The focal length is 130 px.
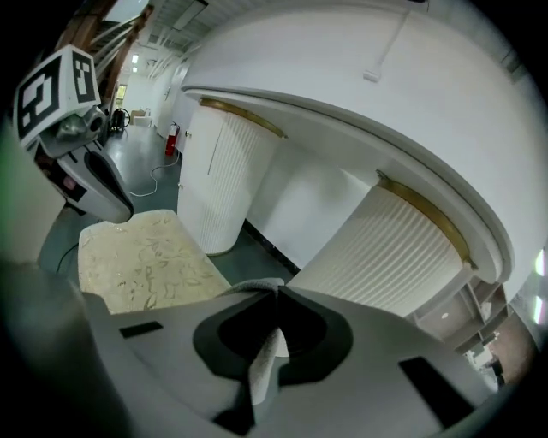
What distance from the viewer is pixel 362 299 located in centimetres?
19.8

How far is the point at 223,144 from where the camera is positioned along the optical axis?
38.0cm

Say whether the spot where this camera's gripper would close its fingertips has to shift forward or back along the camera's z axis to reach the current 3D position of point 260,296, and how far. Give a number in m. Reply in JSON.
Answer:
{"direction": "back", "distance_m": 0.020}

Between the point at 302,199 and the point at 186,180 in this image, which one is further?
the point at 302,199

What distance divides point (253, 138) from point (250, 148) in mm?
38

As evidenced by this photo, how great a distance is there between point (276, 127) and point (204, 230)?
55.7cm

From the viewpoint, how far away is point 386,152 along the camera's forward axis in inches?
4.69

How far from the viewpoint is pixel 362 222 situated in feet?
0.750

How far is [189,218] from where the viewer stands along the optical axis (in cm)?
54.6

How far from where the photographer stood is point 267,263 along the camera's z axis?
873 mm

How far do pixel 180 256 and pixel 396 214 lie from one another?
391mm

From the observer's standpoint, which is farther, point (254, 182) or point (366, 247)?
point (254, 182)

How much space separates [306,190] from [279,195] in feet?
0.586

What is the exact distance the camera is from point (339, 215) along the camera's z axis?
651 millimetres

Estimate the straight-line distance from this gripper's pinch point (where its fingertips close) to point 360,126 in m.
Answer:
0.209

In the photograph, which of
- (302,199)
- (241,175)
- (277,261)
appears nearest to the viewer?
(241,175)

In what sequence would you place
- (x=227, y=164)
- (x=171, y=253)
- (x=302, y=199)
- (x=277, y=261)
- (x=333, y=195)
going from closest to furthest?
1. (x=171, y=253)
2. (x=227, y=164)
3. (x=333, y=195)
4. (x=302, y=199)
5. (x=277, y=261)

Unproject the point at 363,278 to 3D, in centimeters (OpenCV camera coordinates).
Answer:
(16.2, 10.7, 20.2)

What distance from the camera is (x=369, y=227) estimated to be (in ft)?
0.689

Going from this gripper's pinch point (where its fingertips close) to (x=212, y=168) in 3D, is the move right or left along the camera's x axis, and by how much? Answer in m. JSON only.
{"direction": "left", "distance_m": 0.225}

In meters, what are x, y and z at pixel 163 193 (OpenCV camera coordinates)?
(-0.970, -0.236, 0.883)

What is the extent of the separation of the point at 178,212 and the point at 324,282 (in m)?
0.709

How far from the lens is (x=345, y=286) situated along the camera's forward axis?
23.0 cm

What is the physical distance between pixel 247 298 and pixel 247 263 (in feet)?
2.517

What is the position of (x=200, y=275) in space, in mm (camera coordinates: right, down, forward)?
(-138, 98, 205)

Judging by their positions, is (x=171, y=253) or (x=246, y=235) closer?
(x=171, y=253)

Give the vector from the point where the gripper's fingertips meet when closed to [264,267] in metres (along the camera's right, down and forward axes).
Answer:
(-0.075, 0.257, 0.730)
